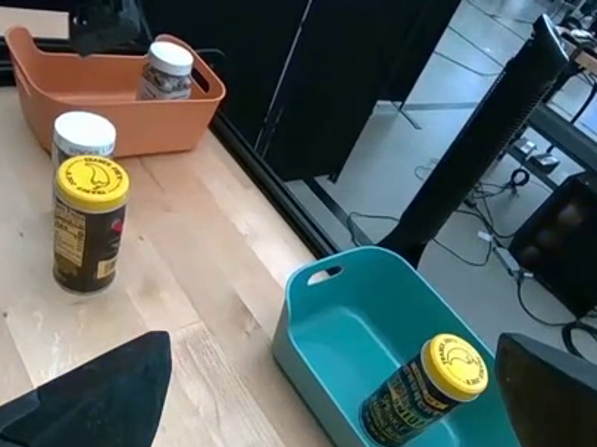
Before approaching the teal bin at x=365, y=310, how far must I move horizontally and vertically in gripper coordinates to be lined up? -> 6.5 cm right, 15.1 cm down
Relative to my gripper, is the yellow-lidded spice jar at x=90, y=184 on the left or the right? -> left
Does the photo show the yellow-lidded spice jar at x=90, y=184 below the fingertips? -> no
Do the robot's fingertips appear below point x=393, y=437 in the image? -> no
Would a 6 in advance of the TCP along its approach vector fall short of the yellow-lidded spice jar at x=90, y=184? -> yes
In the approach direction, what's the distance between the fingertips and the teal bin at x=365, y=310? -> 33.3 cm
